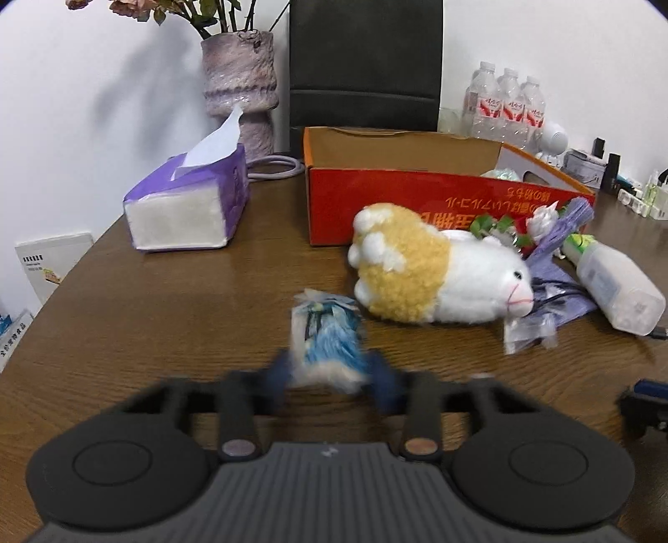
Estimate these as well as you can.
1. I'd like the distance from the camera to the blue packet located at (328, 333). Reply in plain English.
From where the picture was taken, the blue packet located at (328, 333) is about 14 cm away.
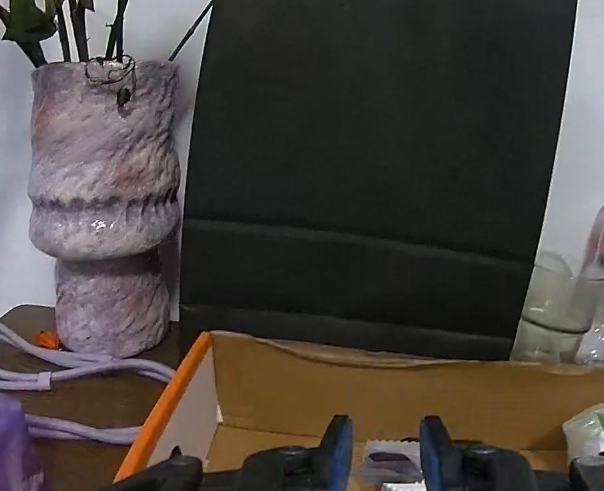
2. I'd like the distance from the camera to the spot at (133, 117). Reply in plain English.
From where the picture was taken, the spot at (133, 117) is about 35 cm away.
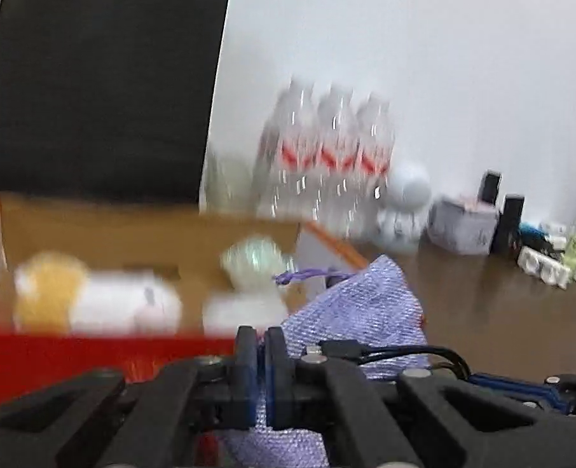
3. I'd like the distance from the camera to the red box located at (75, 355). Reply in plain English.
From where the picture was taken, the red box located at (75, 355) is about 24 cm away.
